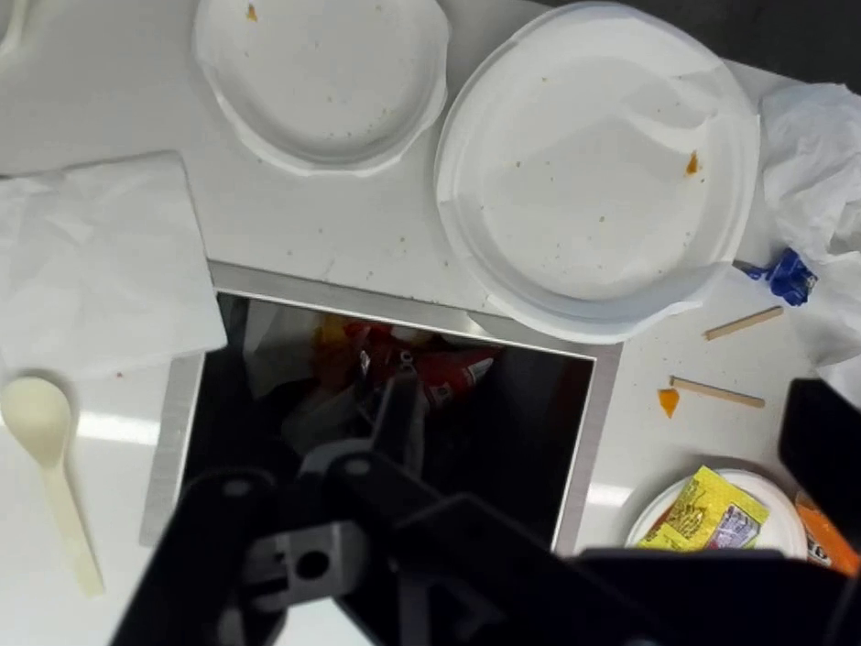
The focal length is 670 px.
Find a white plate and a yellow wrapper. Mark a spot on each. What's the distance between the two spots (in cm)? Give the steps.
White plate: at (324, 71), depth ≈ 40.7 cm
Yellow wrapper: at (714, 516), depth ≈ 48.9 cm
Difference across the image ≈ 39.5 cm
Depth difference = 48.9 − 40.7 = 8.2 cm
Total distance = √(difference across the image² + depth difference²) = √(39.5² + 8.2²) = 40.3 cm
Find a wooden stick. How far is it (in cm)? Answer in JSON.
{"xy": [678, 383], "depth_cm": 48.3}
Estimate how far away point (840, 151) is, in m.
0.46
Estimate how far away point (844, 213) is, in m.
0.48
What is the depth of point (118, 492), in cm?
41.7
